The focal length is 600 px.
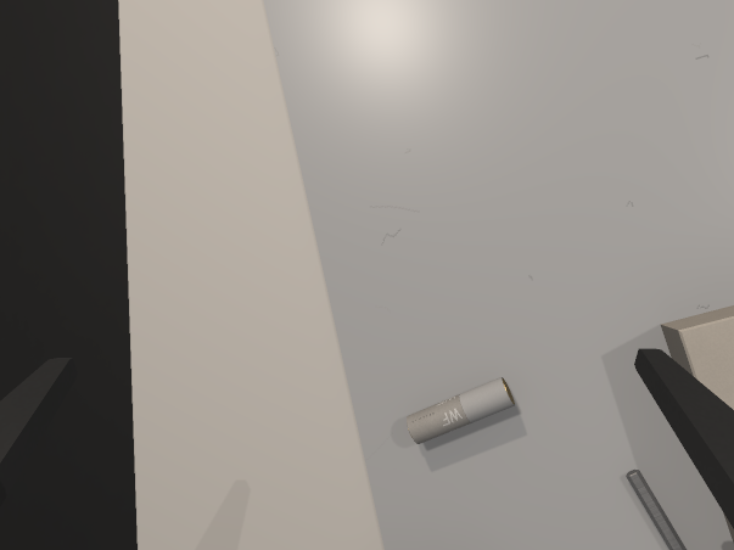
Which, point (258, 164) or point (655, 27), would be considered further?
point (258, 164)

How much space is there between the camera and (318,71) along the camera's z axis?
12.40 inches

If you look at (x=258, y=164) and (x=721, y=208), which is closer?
(x=721, y=208)

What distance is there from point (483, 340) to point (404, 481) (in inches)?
3.18

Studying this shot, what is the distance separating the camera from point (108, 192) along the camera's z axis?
1.193 meters

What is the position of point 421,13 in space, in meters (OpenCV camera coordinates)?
(0.027, -0.131, 0.300)

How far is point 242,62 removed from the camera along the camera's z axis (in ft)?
1.080

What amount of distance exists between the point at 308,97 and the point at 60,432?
1.148 meters

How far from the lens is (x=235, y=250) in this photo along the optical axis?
329 mm

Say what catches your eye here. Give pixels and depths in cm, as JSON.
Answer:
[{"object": "battery", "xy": [460, 410], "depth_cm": 27.8}]

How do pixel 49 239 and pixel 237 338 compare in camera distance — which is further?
pixel 49 239

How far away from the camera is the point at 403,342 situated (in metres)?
0.300

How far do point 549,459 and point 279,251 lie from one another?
170mm

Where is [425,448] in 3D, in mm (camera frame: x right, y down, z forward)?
(29, 85, 296)

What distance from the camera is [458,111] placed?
294 mm

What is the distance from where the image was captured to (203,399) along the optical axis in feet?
1.091

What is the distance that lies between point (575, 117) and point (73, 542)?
1.295 meters

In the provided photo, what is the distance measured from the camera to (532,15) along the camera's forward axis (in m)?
0.285
